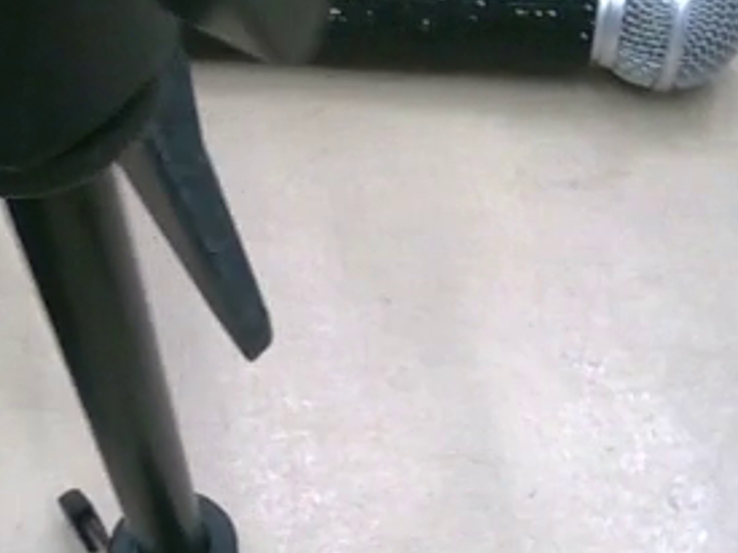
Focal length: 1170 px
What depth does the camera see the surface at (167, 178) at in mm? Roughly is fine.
196 mm
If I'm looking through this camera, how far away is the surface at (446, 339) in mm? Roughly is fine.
376 mm
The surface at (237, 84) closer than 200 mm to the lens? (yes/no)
no
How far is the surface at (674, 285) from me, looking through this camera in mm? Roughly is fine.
389 mm
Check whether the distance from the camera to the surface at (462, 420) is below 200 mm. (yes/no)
no
